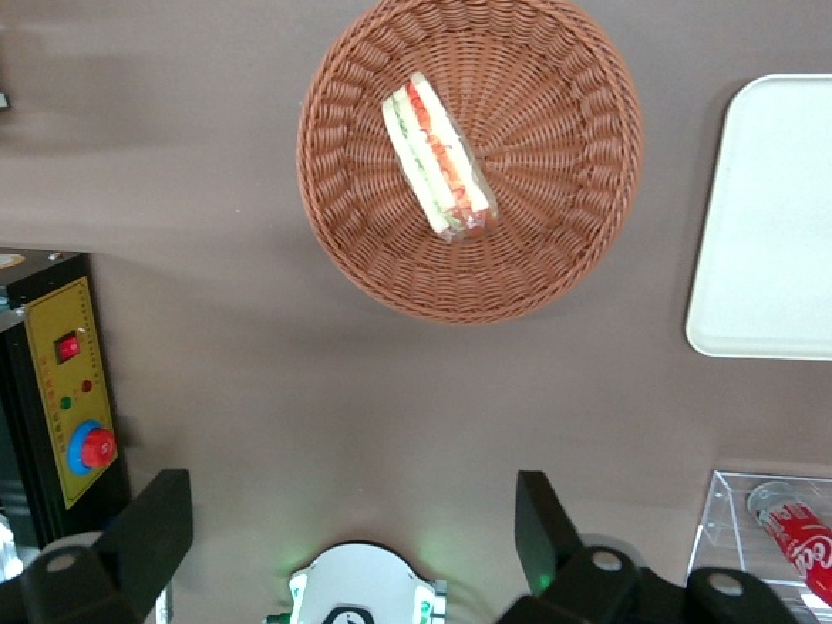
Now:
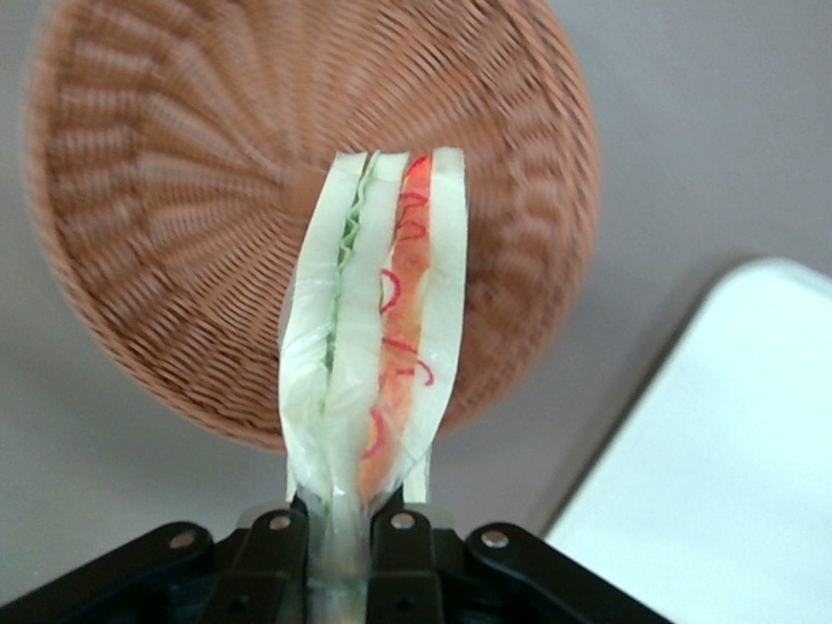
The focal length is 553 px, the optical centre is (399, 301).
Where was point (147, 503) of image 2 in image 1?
[417, 409]
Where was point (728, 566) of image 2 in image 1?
[818, 287]
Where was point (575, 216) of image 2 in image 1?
[624, 102]
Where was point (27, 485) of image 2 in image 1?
[338, 429]
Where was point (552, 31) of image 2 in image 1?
[573, 11]
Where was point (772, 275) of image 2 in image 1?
[760, 85]
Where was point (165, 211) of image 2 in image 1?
[374, 212]
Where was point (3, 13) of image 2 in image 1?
[247, 139]
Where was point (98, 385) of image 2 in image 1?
[364, 342]
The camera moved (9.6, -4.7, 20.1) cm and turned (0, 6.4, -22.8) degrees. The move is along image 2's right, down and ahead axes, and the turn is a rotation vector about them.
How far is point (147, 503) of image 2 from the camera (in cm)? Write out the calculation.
Same point in image 1: (417, 409)
Lens distortion: small
Corrected for the turn = (417, 409) rotated by (0, -6.4, 22.8) degrees = (313, 396)
Parallax in x = 313 - 147 = 166 px
Pixels from centre = 313 - 399 = -86 px
Depth = (focal length * move right - pixels from centre * move ahead) / parallax = (553 * 9.6 - (-86) * 20.1) / 166 = (5308.8 - (-1728.6)) / 166 = 7037.4 / 166 = 42.4 cm
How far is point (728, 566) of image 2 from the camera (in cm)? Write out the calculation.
Same point in image 1: (818, 287)
Lens distortion: small
Corrected for the turn = (818, 287) rotated by (0, -6.4, 22.8) degrees = (705, 428)
Parallax in y = 428 - 566 = -138 px
Pixels from centre = 428 - 301 = 127 px
Depth = (focal length * move down - pixels from centre * move ahead) / parallax = (553 * (-4.7) - 127 * 20.1) / (-138) = (-2599.1 - 2552.7) / (-138) = -5151.8 / (-138) = 37.3 cm
